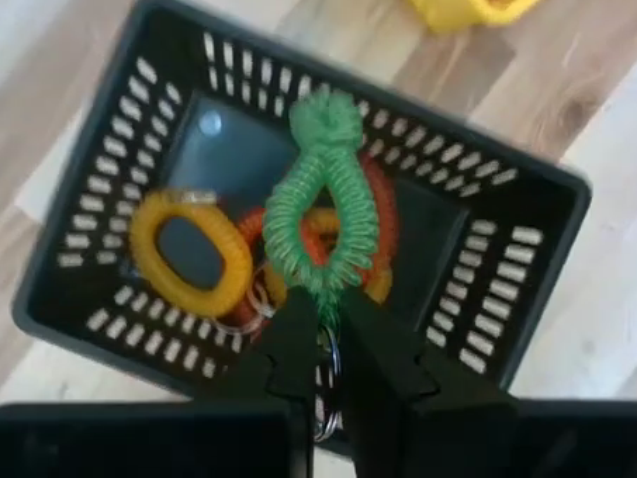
The estimated width of the yellow coil at column 207, row 302 is 54 mm.
Between the black basket and the green coil at column 326, row 118, the lens is nearest to the green coil.
